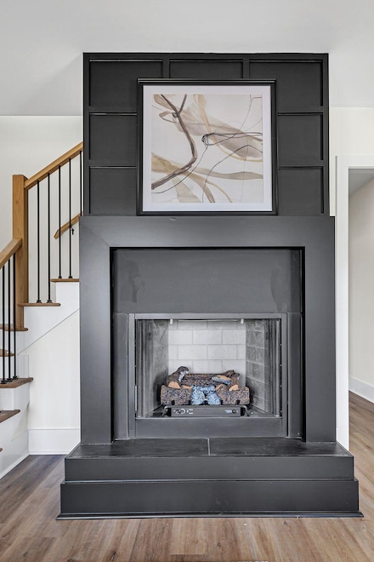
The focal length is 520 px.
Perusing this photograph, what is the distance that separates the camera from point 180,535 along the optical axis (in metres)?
2.43

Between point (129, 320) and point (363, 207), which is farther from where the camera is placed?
point (363, 207)

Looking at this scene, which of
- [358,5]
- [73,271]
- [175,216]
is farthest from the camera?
[73,271]

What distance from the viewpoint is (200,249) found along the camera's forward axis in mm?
3089

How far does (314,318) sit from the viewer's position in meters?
3.01

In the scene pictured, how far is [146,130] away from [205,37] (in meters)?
0.60

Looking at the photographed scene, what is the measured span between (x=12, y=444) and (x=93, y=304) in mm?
1296

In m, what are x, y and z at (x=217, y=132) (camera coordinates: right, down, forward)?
(0.18, -0.87, 3.05)

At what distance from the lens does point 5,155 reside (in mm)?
5575

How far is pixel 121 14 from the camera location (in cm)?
269

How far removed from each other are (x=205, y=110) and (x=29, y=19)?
40.7 inches

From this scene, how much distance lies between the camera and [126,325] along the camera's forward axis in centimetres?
309

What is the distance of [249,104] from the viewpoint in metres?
3.07

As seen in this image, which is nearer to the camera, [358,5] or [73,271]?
[358,5]

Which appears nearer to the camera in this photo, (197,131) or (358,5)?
(358,5)

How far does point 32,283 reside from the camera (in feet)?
18.2

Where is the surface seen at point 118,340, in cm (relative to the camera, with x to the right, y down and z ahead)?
(-40, 35, 309)

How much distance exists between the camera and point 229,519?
2.59 meters

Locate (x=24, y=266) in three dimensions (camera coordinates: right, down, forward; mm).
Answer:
(-1267, -107, 4107)

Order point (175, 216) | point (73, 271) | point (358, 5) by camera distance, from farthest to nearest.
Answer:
1. point (73, 271)
2. point (175, 216)
3. point (358, 5)

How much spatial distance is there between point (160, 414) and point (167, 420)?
0.33ft

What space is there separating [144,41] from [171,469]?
2.36 meters

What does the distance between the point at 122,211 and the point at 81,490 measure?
5.08 feet
